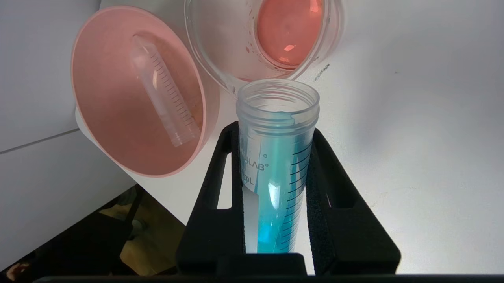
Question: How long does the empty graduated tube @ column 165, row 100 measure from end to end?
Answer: 11.7 cm.

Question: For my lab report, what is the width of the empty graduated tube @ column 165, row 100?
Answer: 2.8 cm.

